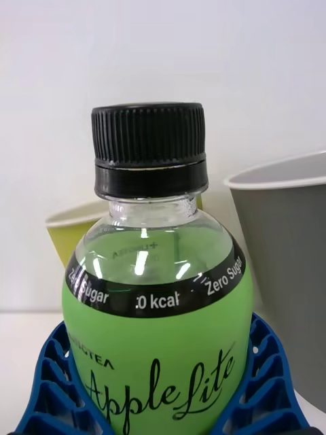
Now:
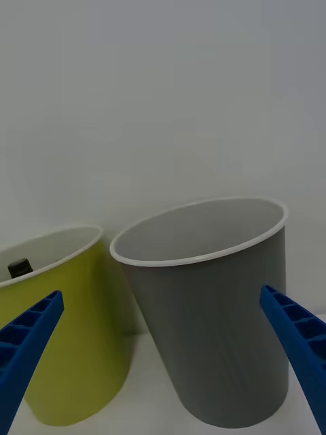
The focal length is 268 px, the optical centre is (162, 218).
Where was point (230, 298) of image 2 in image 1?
out of view
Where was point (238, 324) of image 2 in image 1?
out of view
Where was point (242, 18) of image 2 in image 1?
out of view
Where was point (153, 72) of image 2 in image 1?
out of view
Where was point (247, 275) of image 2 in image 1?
out of view
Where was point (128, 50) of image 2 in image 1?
out of view
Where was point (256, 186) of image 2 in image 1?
out of view
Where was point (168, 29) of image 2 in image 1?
out of view
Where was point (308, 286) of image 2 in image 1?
out of view
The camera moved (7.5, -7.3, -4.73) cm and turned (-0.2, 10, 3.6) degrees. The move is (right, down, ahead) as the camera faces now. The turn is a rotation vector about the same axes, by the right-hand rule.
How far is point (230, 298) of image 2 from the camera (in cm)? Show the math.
In image 1: out of view, so can't triangulate
Estimated depth ~ 23.9 cm
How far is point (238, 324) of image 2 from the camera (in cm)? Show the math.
In image 1: out of view, so can't triangulate
Estimated depth ~ 25.3 cm
